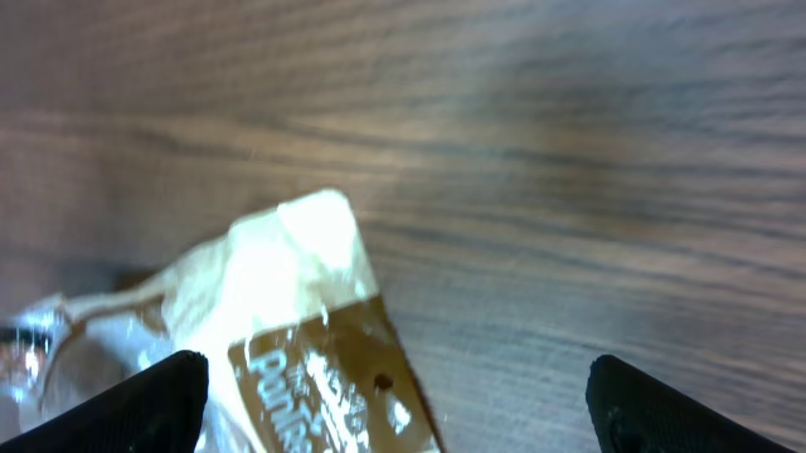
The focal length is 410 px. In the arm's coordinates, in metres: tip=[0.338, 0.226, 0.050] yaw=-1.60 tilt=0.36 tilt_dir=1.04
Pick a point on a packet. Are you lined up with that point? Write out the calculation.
Packet: at (267, 302)
Where the gripper would land: (449, 282)
Error right in the image ≈ -0.074 m
Error up in the image ≈ -0.016 m
Image right, in the arm's axes = (cos(yaw), sin(yaw)) = (cos(-1.60), sin(-1.60)) = (-0.029, -1.000)
Image up, in the arm's axes = (-sin(yaw), cos(yaw)) = (1.000, -0.029)
Move = error right × image right + error up × image up = -0.074 × (-0.029, -1.000) + (-0.016) × (1.000, -0.029) = (-0.014, 0.074) m
New position = tip + move = (0.338, 0.226) + (-0.014, 0.074) = (0.324, 0.300) m
Distance to move = √((-0.014)² + 0.074²) = 0.075 m
Lined up (within 0.02 m)? 0.075 ≥ 0.02, so no
